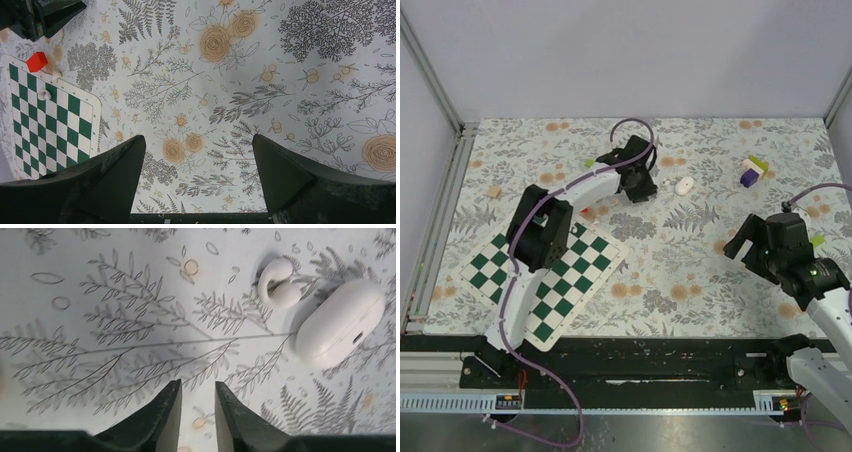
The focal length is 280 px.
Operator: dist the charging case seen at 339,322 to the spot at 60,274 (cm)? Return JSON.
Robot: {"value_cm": 15.2}
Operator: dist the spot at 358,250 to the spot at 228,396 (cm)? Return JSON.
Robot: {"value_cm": 14.0}
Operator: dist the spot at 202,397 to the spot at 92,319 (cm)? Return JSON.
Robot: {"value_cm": 8.0}
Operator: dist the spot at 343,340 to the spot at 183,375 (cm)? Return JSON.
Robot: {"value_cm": 10.0}
